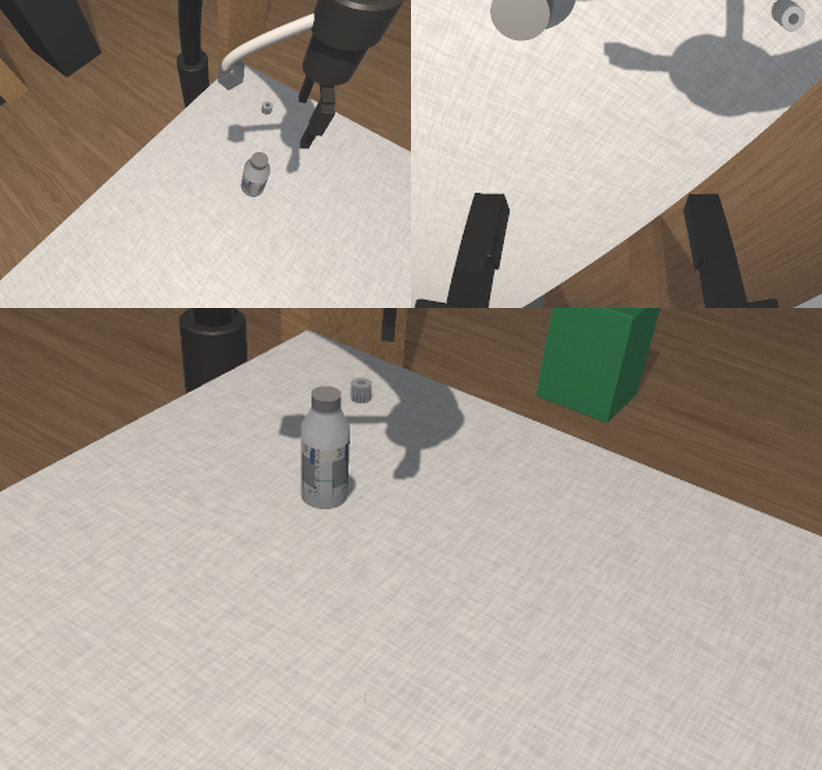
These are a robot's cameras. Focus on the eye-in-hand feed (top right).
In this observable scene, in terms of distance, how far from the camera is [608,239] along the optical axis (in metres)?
0.52

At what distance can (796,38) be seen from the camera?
0.27 meters

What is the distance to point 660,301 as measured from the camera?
1439 mm

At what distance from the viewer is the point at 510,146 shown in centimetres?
36.8

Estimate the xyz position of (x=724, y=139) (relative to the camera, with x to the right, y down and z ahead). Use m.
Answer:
(0.129, -0.017, 0.367)

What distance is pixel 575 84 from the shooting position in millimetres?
311

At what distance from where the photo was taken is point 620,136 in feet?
1.19

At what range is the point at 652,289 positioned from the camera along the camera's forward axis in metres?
1.52

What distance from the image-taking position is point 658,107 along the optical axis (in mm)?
334

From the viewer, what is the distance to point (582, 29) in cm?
27.1
